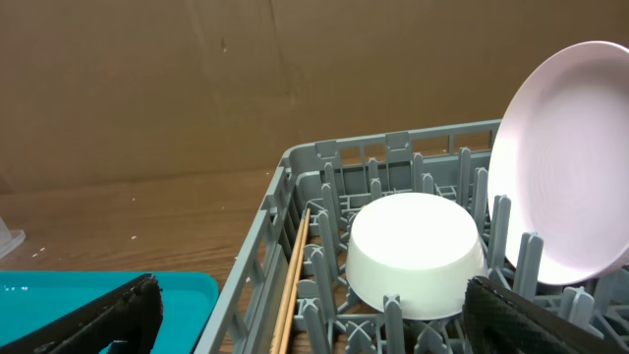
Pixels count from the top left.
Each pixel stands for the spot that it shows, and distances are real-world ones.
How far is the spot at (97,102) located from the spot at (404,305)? 705 millimeters
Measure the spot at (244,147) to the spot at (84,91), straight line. 347 millimeters
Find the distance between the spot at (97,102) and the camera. 652 millimeters
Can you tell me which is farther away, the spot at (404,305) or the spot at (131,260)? The spot at (131,260)
